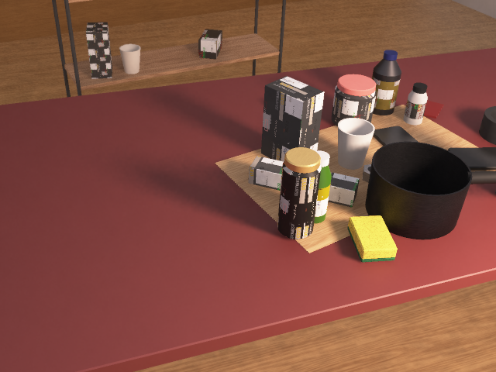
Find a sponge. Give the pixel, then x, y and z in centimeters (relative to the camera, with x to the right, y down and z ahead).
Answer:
[371, 239], at (20.2, 8.7, 96.1)

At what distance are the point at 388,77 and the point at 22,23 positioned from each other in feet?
10.316

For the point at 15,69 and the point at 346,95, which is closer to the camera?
the point at 346,95

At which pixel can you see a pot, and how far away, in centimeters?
(421, 177), 112.0 centimeters

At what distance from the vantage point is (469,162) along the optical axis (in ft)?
3.932

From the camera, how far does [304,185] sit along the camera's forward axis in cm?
92.3

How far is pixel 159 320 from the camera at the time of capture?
0.840m

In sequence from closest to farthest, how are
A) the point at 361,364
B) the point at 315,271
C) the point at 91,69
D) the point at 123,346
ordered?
the point at 123,346
the point at 315,271
the point at 361,364
the point at 91,69

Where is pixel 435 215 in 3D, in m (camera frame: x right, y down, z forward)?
(0.310, 0.048, 0.974)

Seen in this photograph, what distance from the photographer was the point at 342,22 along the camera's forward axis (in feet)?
14.148

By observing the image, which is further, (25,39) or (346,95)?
(25,39)

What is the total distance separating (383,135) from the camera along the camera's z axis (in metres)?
1.276

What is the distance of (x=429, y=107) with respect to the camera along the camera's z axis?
140.0 centimetres

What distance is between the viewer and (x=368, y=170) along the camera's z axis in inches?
44.77

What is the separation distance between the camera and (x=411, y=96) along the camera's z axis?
130.7cm

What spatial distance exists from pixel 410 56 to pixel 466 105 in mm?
2563

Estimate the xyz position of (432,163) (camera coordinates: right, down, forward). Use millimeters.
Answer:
(344, -41, 1094)

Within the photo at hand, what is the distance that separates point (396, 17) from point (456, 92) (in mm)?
3202

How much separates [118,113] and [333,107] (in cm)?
48.4
